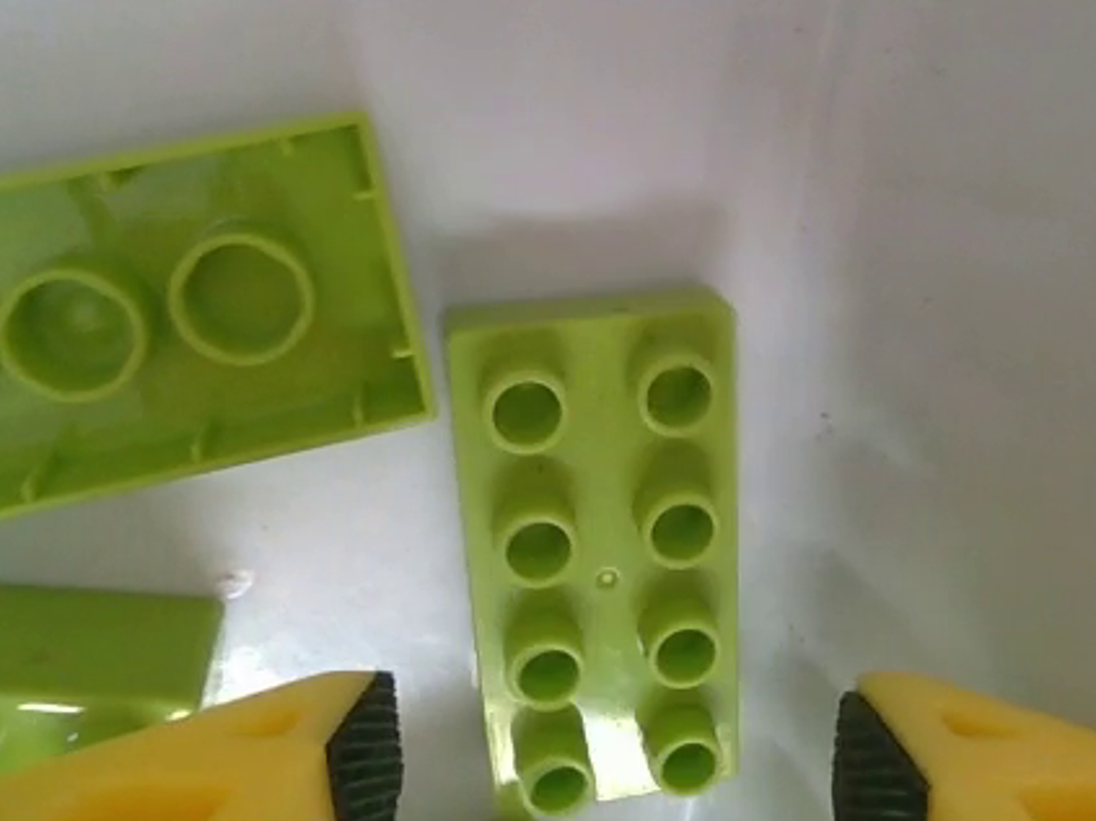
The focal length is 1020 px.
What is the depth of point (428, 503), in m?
0.121
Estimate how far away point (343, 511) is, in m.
0.120
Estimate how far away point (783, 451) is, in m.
0.122
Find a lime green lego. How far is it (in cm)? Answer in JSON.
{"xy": [597, 542], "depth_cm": 11.7}
